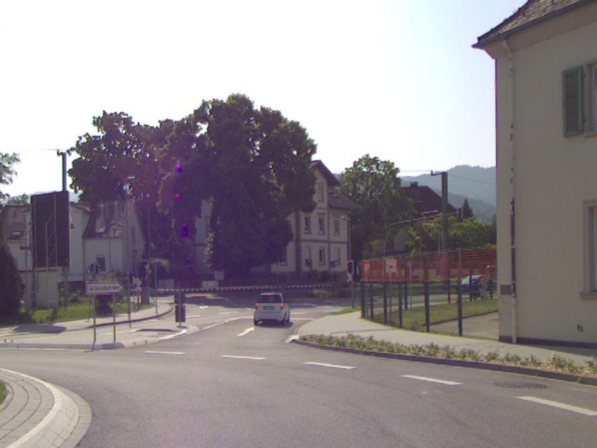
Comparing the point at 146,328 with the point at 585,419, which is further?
the point at 146,328

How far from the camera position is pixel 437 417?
27.0 feet

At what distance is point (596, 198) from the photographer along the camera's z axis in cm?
1971

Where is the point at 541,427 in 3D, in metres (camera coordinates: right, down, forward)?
(2.56, 2.10, 7.80)

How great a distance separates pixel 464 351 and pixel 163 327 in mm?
14027

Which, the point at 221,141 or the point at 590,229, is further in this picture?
the point at 221,141

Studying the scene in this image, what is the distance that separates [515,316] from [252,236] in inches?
1802

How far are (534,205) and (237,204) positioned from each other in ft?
155

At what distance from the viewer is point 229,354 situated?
15.4 meters

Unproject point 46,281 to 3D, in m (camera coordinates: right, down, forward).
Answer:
(-15.48, 3.32, 41.09)

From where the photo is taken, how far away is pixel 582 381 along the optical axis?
38.0 ft

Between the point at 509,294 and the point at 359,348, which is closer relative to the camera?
the point at 359,348

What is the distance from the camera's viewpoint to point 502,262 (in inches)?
864

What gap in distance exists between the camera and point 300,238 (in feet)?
264

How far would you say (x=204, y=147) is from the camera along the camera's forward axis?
6843cm

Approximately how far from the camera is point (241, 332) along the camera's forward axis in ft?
83.3

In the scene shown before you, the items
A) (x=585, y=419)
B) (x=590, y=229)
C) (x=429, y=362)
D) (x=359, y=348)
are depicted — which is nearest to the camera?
(x=585, y=419)

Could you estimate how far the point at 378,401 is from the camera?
9.32 meters

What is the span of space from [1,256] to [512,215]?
25656mm

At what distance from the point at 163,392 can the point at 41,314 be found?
28.5 meters

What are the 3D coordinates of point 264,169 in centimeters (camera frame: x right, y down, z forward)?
(-360, -510, 7014)

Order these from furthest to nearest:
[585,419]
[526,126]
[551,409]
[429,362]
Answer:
1. [526,126]
2. [429,362]
3. [551,409]
4. [585,419]

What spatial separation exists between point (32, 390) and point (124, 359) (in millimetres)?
6246
